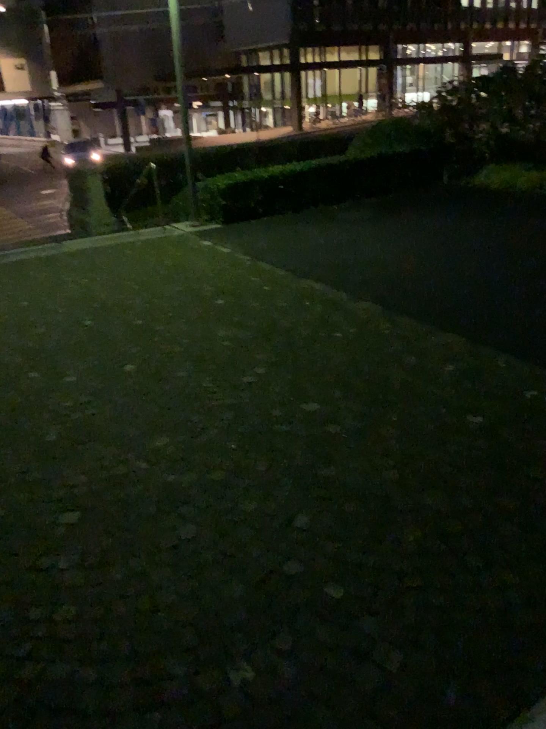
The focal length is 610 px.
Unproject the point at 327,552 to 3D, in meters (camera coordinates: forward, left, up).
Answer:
(2.52, -0.23, -0.81)

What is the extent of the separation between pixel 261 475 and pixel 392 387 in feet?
3.92

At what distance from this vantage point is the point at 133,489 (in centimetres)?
304

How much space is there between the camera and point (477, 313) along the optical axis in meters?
4.91

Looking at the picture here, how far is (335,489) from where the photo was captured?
292 centimetres

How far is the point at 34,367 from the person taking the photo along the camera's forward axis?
4.57m

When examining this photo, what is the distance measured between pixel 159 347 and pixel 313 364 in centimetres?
128

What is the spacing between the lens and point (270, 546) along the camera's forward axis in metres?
2.58

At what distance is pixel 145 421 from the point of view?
12.2 ft

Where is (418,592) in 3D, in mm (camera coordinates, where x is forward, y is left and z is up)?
(2289, -552, -889)

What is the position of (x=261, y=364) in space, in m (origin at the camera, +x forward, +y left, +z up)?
(4.33, 0.07, -0.06)

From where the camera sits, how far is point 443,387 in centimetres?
380

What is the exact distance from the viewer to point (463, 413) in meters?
3.50

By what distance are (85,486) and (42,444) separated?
592 mm

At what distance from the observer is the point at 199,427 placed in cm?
360

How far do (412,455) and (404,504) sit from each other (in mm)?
413

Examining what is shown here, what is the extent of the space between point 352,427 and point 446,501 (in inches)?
31.9
